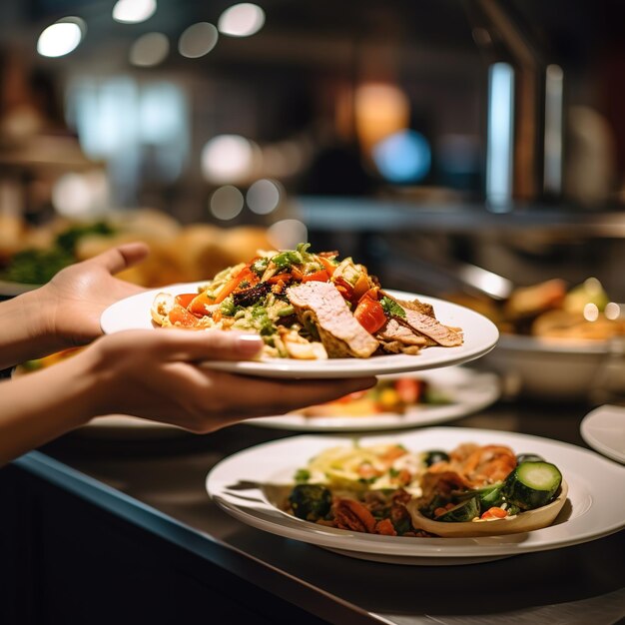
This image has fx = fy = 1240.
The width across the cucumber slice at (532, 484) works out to 40 millimetres.
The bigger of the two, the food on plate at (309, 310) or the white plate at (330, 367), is the white plate.
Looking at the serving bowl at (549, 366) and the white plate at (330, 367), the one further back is the serving bowl.
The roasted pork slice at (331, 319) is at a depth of 795 millimetres.
